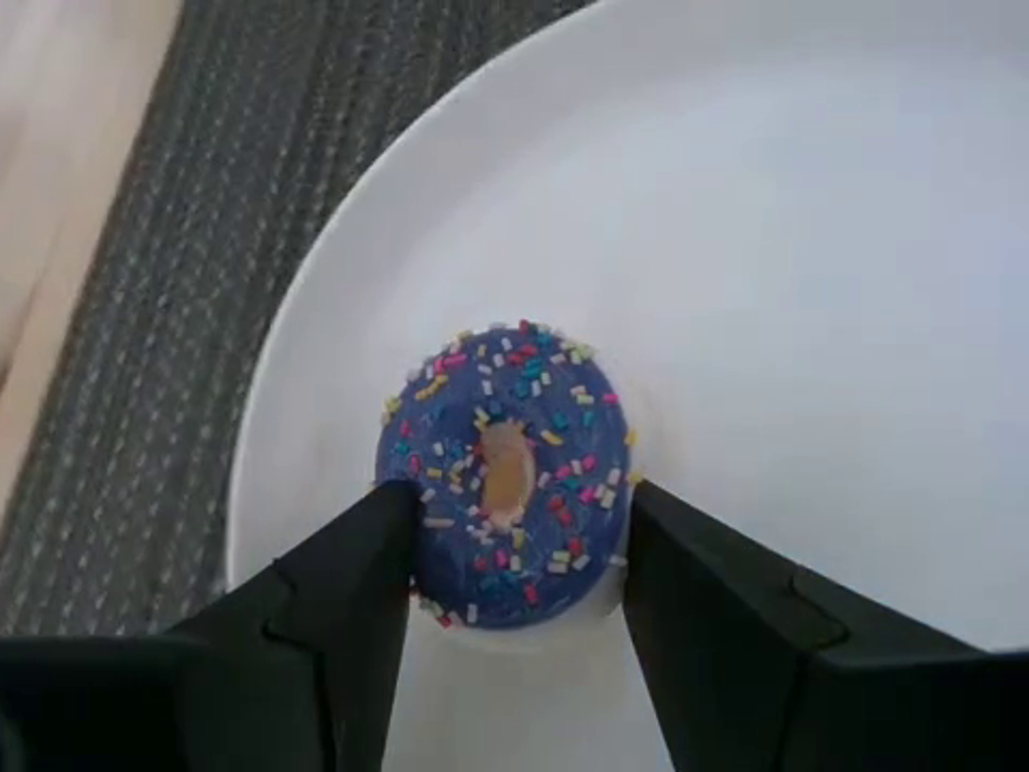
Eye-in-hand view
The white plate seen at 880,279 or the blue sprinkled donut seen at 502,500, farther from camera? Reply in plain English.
Looks like the white plate.
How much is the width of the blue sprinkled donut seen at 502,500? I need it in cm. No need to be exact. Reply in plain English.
Something like 3 centimeters.
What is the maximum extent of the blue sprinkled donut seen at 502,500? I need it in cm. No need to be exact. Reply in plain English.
Estimated 4 centimeters.
